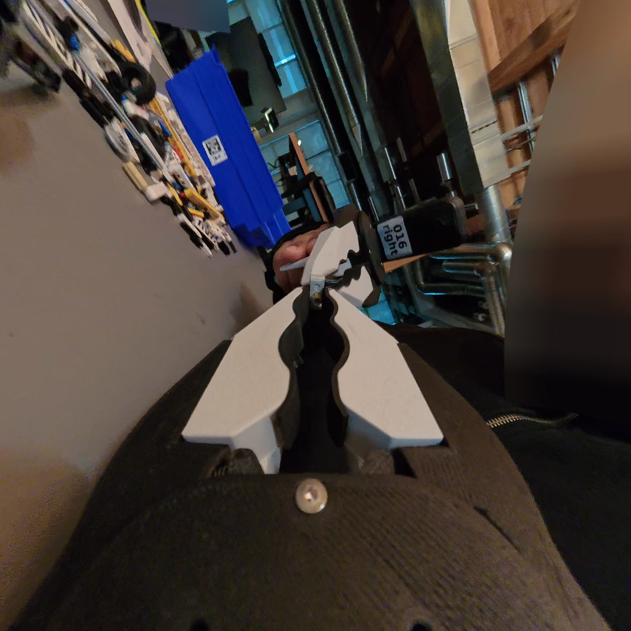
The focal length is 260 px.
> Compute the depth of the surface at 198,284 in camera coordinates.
0.219 metres
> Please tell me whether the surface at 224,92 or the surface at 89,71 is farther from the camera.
the surface at 224,92
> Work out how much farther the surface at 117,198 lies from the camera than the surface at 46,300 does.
0.069 metres
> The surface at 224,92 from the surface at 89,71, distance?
0.343 metres
